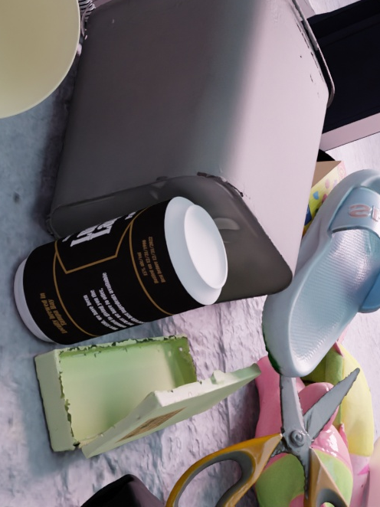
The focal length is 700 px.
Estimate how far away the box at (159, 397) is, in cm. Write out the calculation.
Opposite edges: (42, 408), (258, 367)
True span ≈ 16.5 cm
Span in pixels = sqrt((258 - 42)^2 + (408 - 367)^2) = 220 px
Distance from the camera = focal length * true span / span in pixels = 700 * 16.5 / 220 = 52.5 cm
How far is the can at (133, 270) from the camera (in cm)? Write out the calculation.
Opposite edges: (17, 311), (223, 241)
True span ≈ 14.4 cm
Span in pixels = sqrt((223 - 17)^2 + (311 - 241)^2) = 218 px
Distance from the camera = focal length * true span / span in pixels = 700 * 14.4 / 218 = 46.2 cm
